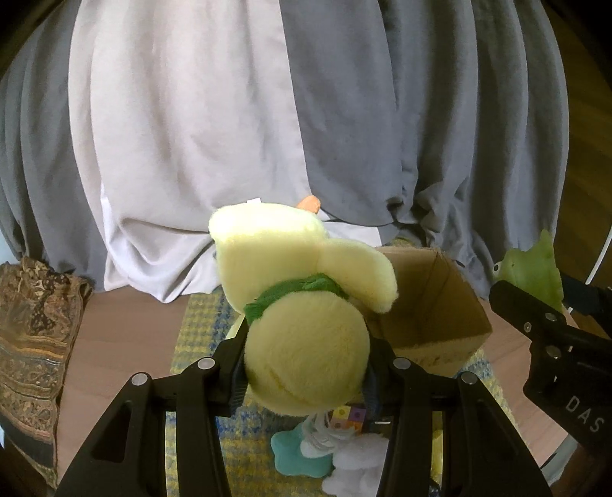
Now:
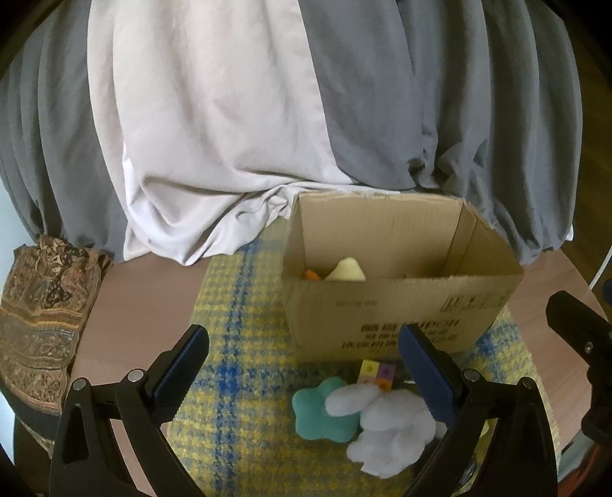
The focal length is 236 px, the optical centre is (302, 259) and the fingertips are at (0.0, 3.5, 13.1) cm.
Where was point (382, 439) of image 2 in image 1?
[352, 477]
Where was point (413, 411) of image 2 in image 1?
[380, 453]
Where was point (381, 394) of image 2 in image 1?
[352, 438]
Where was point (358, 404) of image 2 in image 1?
[331, 446]
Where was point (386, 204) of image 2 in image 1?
[359, 256]
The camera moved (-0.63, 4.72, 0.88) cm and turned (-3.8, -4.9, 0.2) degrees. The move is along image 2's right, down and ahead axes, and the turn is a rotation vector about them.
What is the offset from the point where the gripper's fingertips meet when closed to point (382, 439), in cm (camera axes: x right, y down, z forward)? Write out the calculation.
In image 1: (352, 477)
Lens distortion: too large to triangulate
Depth: about 15.0 cm
Right of the camera: about 7.0 cm
Down from the camera: about 15.6 cm
Offset = (right, down, depth) - fingertips = (7.0, 15.6, 15.0) - (0.0, 3.5, 13.1) = (7.0, 12.1, 1.9) cm
Is that point where the fingertips would close? no
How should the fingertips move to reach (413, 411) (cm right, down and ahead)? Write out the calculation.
In image 1: (380, 453)
Lens distortion: too large to triangulate
Depth: about 16.6 cm
Right of the camera: about 10.2 cm
Down from the camera: about 14.0 cm
Offset = (right, down, depth) - fingertips = (10.2, 14.0, 16.6) - (0.0, 3.5, 13.1) = (10.2, 10.5, 3.5) cm
Is that point where the fingertips would close? no
